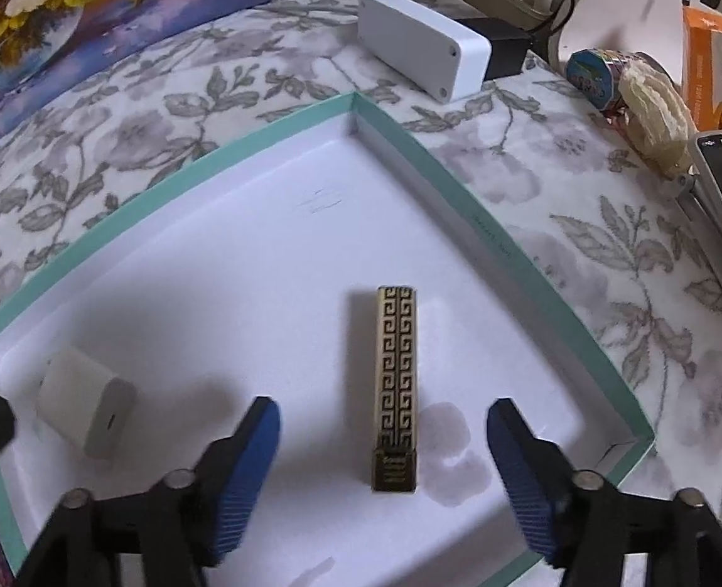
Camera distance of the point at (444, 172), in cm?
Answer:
17.4 centimetres
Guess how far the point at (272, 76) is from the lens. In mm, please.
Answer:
257 millimetres
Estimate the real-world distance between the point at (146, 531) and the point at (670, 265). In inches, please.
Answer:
10.8 inches
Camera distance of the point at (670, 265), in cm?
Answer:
18.4 centimetres
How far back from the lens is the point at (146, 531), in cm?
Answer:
5.6 centimetres
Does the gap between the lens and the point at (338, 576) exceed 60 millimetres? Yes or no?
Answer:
Yes
